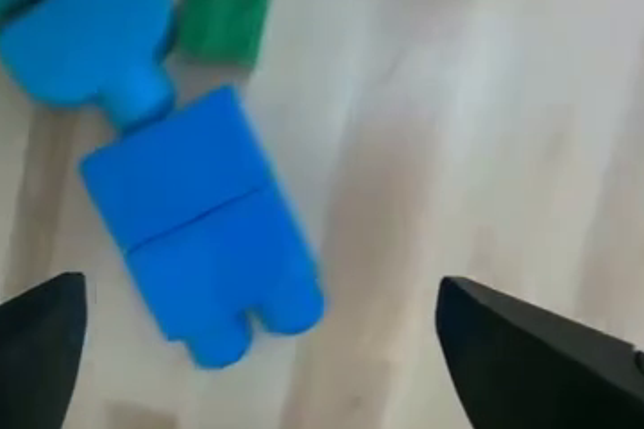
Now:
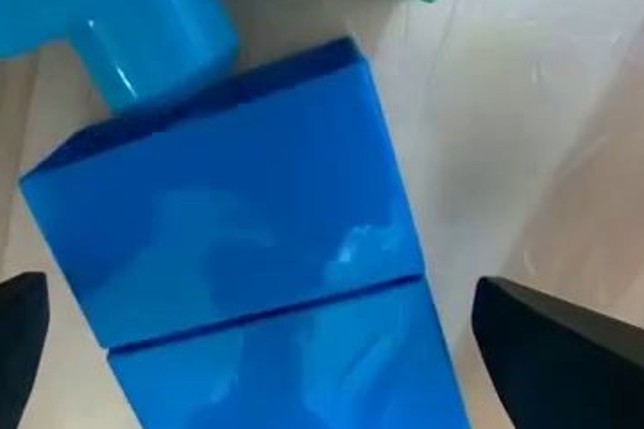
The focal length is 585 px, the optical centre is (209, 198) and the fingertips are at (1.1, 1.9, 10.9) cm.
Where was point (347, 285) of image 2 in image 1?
[239, 193]
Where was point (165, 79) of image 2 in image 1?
[141, 108]
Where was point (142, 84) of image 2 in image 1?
[131, 112]
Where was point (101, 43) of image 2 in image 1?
[111, 95]
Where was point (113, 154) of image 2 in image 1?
[125, 142]
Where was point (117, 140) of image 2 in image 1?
[126, 135]
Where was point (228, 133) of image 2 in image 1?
[172, 125]
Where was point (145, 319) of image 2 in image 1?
[144, 226]
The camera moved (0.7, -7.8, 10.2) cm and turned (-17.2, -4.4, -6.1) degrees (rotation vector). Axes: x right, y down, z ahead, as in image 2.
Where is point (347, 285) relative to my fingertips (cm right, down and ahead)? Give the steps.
Same point in image 1: (239, 193)
Lens distortion: small
Without the rotation = (239, 193) rotated by (17.2, 4.4, 6.1) degrees = (297, 17)
Shift in y = 17 - 285 = -268 px
Pixels from centre = 17 - 198 = -181 px
Depth = (focal length * move down - pixels from centre * move ahead) / shift = (585 * (-7.8) - (-181) * 10.2) / (-268) = (-4563 - (-1846.2)) / (-268) = -2716.8 / (-268) = 10.1 cm
Right of the camera = (x - centre x) * depth / focal length = (347 - 209) * 10.1 / 585 = 2.4 cm
Down from the camera = (y - centre y) * depth / focal length = (285 - 198) * 10.1 / 585 = 1.5 cm
From the fingertips = (right, down, depth) - fingertips = (2.4, 1.5, 10.1) - (1.1, 1.9, 10.9) = (1.3, -0.4, -0.8) cm
Between the fingers? yes
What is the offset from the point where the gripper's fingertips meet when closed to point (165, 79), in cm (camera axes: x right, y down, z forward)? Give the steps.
Same point in image 1: (141, 108)
Lens distortion: small
Without the rotation = (141, 108) rotated by (17.2, 4.4, 6.1) degrees = (203, -90)
Shift in y = -90 - 79 = -169 px
Pixels from centre = -90 - 198 = -288 px
Depth = (focal length * move down - pixels from centre * move ahead) / shift = (585 * (-7.8) - (-288) * 10.2) / (-169) = (-4563 - (-2937.6)) / (-169) = -1625.4 / (-169) = 9.6 cm
Right of the camera = (x - centre x) * depth / focal length = (165 - 209) * 9.6 / 585 = -0.7 cm
Down from the camera = (y - centre y) * depth / focal length = (79 - 198) * 9.6 / 585 = -2.0 cm
From the fingertips = (right, down, depth) - fingertips = (-0.7, -2.0, 9.6) - (1.1, 1.9, 10.9) = (-1.8, -3.9, -1.3) cm
Between the fingers? no
